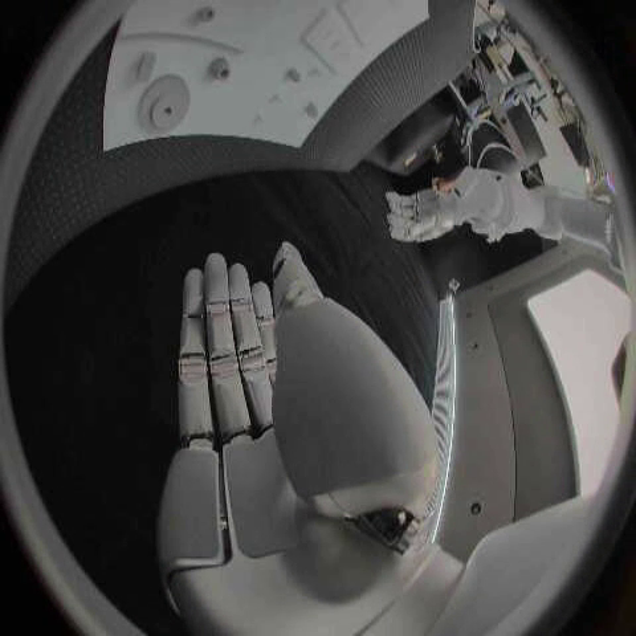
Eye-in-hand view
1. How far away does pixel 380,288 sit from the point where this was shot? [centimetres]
114.2 centimetres
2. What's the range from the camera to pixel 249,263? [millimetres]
575 millimetres
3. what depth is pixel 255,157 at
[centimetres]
29.5 centimetres
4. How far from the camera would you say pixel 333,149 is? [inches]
18.0 inches
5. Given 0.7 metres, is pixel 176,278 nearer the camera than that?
yes
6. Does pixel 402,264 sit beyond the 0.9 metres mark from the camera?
yes
